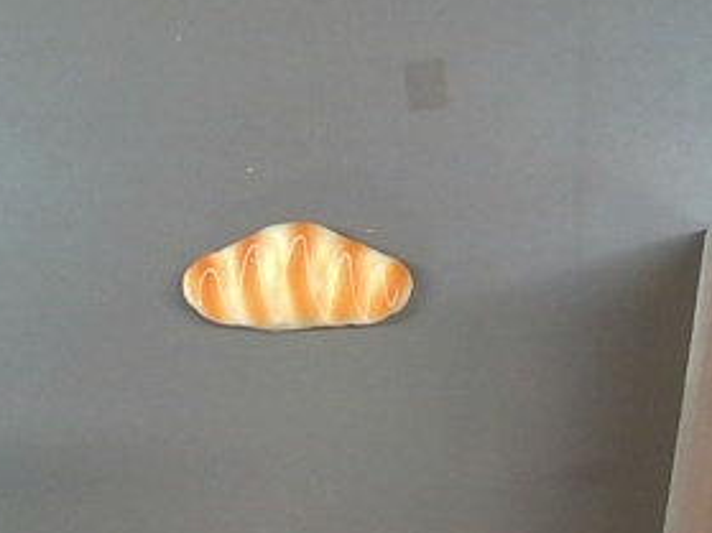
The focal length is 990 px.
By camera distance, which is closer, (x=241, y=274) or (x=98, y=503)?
(x=241, y=274)

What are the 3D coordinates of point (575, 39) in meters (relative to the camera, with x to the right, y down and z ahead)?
(0.132, -0.135, 0.611)

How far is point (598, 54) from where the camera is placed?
61.0cm

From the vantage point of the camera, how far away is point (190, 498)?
62.1 centimetres

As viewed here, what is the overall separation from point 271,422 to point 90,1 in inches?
10.97

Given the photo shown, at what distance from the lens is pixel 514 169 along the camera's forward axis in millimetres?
613

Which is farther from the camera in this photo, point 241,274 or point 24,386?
point 24,386

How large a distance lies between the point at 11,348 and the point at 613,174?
390mm

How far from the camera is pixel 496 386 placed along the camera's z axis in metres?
0.613

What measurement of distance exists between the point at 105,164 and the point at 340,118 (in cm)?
14.7

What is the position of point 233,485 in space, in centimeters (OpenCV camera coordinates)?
(-7.8, 14.0, 62.0)

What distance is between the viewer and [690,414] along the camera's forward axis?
23.49 inches

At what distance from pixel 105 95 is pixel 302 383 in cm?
21.3

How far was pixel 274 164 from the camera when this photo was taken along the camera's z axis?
619mm

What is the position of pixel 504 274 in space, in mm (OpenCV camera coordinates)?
(91, 6, 613)

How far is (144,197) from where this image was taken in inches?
24.48

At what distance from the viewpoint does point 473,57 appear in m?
0.613

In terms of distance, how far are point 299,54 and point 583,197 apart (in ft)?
0.632

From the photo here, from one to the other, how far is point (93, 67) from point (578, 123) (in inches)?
11.69

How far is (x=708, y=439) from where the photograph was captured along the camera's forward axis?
0.557 metres
